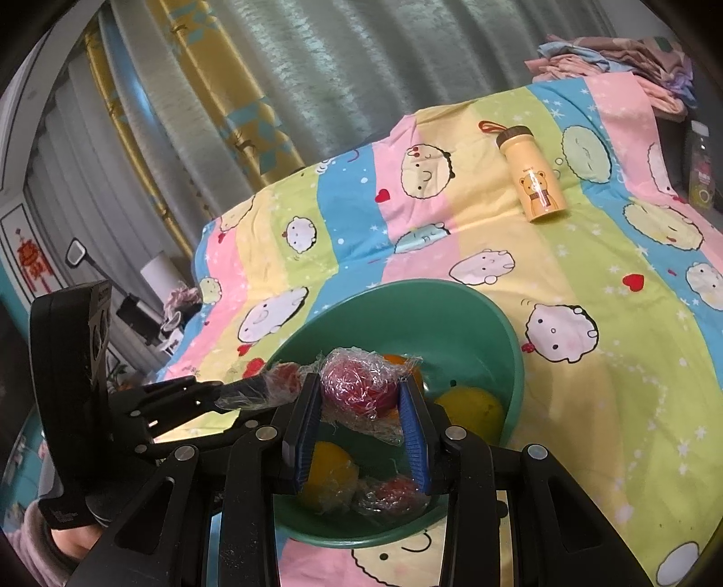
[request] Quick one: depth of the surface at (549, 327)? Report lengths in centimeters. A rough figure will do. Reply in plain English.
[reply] 20 cm or so.
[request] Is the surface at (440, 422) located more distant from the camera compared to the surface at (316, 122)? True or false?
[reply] False
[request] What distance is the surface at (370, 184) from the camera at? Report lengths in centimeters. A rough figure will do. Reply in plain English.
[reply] About 46 cm.
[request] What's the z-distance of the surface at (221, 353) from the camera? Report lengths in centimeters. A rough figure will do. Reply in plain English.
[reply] About 48 cm from the camera.
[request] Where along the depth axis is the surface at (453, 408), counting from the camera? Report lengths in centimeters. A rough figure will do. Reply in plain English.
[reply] Depth: 14 cm.
